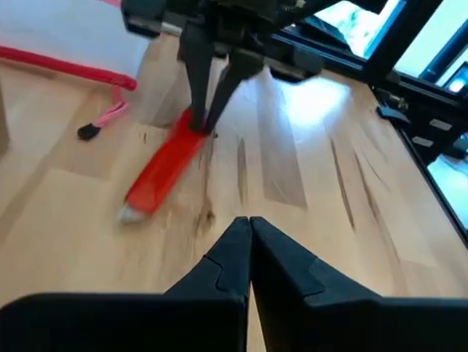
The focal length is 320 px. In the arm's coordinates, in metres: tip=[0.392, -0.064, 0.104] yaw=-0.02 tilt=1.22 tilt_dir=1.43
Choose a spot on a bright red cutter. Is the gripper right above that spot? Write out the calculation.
Bright red cutter: pixel (165, 169)
Where the gripper would land: below the image
Offset right in the image ≈ -0.020 m
Offset up in the image ≈ 0.132 m
Image right, in the arm's axes = (cos(yaw), sin(yaw)) = (cos(-0.02), sin(-0.02)) = (1.000, -0.020)
Image up, in the arm's axes = (-sin(yaw), cos(yaw)) = (0.020, 1.000)
Move = offset right × image right + offset up × image up = -0.020 × (1.000, -0.020) + 0.132 × (0.020, 1.000) = (-0.017, 0.132) m
Goal = tip + move = (0.392, -0.064) + (-0.017, 0.132) = (0.375, 0.068) m
Length of the move = √((-0.017)² + 0.132²) = 0.133 m
Lined up (within 0.02 m)? 0.133 ≥ 0.02, so no
